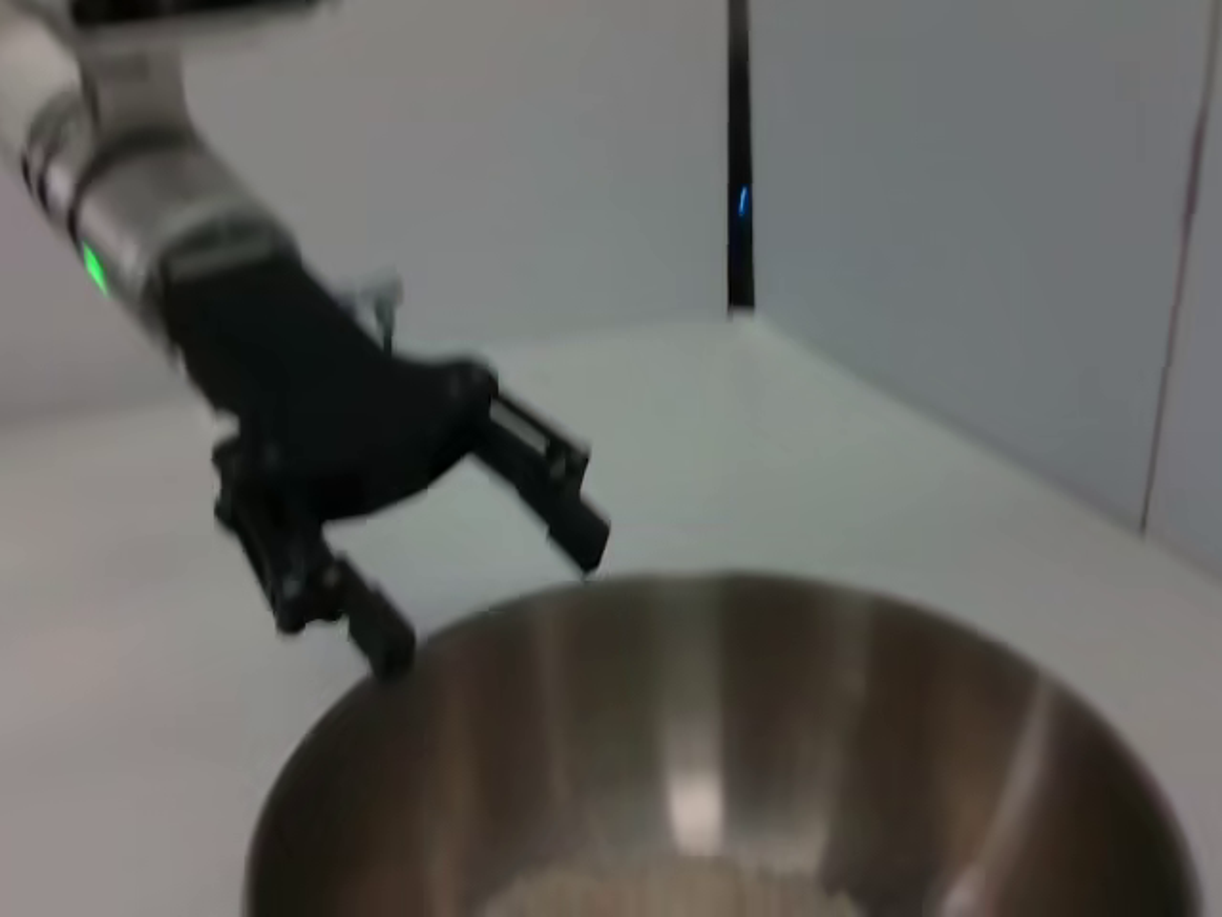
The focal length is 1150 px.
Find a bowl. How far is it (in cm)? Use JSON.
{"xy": [837, 736], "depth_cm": 36.8}
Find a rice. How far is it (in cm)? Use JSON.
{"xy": [669, 887], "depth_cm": 36.9}
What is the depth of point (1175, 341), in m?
0.522
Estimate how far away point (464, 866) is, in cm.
35.1
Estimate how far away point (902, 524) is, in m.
0.588
